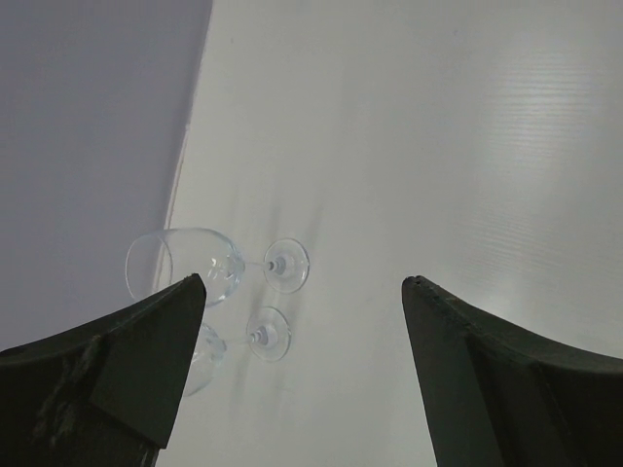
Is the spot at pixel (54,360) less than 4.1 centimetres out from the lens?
No
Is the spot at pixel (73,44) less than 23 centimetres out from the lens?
No
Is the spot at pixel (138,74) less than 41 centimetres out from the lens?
No
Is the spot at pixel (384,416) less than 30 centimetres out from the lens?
No
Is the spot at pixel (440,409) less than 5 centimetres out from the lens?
No
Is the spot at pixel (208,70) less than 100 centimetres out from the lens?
Yes
